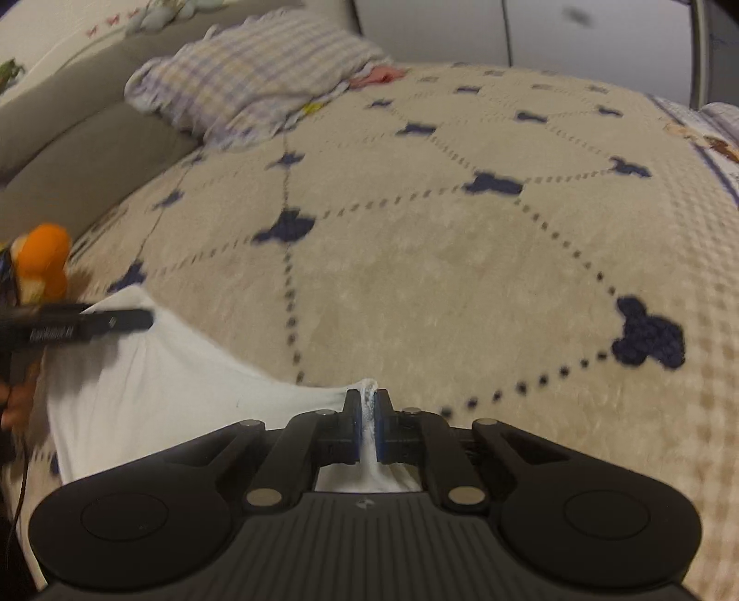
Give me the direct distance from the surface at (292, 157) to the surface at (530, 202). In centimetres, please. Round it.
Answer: 35
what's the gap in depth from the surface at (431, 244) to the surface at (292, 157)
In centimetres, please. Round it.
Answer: 22
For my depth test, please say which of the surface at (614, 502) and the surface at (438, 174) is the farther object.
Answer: surface at (438, 174)
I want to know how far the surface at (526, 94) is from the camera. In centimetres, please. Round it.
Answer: 56
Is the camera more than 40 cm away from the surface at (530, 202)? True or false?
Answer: False
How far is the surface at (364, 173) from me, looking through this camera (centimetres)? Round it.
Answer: 37
